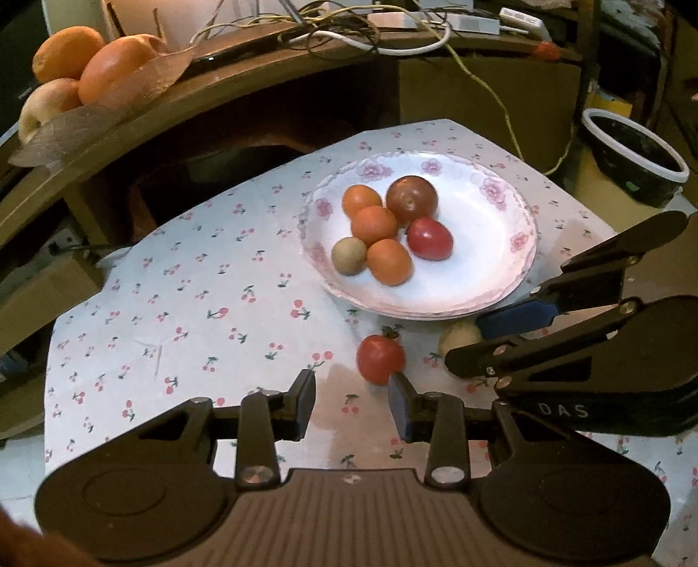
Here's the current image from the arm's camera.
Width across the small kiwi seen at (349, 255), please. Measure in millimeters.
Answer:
24 millimetres
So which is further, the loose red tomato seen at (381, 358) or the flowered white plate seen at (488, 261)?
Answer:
the flowered white plate
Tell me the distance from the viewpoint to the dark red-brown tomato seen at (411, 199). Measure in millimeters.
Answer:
230 millimetres
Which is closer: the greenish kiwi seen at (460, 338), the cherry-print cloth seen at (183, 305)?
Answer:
the greenish kiwi
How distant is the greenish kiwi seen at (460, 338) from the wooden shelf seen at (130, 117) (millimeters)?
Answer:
335 millimetres
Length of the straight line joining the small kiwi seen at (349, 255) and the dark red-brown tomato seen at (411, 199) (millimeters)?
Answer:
66 millimetres
